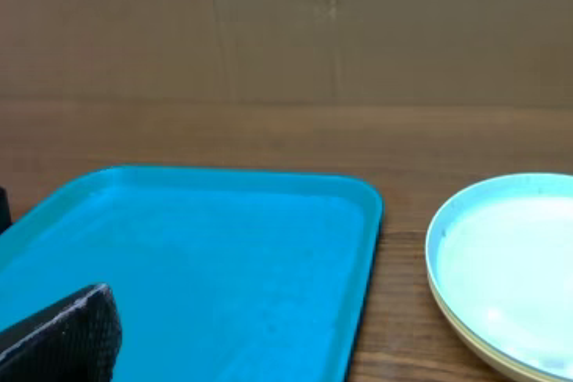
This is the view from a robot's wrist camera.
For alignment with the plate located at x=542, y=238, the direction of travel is right.
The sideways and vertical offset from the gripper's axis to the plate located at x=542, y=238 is 0.14 metres to the right and 0.16 metres down.
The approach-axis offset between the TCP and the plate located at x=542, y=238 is 0.24 metres.
